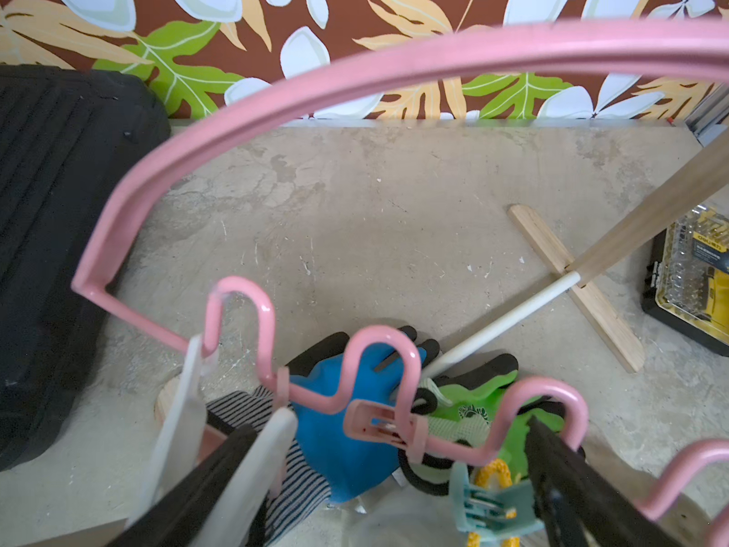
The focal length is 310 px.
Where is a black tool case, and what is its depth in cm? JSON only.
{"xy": [59, 130], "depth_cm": 29.5}
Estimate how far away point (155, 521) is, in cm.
6.1
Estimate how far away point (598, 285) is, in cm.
38.8
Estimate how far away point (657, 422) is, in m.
0.323
